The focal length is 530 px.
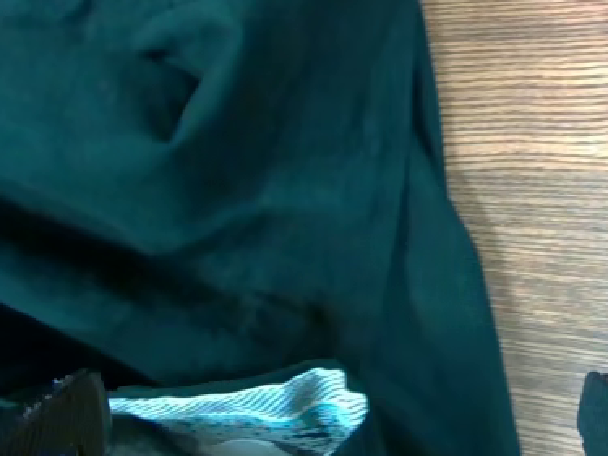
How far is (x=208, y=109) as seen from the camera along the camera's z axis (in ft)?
0.720

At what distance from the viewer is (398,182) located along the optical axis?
206mm

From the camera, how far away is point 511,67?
0.193m

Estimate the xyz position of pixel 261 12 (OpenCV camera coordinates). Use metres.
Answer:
(-0.017, -0.088, 0.211)

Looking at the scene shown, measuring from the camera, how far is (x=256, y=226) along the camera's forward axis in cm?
22.2

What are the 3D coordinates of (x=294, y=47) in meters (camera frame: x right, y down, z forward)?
(-0.004, -0.073, 0.212)

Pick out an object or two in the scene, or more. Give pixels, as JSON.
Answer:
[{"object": "black cloth", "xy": [166, 156]}]

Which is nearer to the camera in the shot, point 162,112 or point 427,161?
point 427,161

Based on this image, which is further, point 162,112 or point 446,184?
point 162,112

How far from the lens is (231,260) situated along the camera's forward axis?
0.225 meters

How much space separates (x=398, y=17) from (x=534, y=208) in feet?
0.302

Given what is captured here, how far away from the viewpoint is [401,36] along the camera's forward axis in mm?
202

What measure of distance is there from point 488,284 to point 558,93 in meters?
0.079

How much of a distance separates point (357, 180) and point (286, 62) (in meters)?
0.057

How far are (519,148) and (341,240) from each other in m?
0.079

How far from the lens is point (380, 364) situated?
0.694 ft

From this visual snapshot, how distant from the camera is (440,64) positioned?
0.664 feet

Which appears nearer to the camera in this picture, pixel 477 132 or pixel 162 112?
pixel 477 132
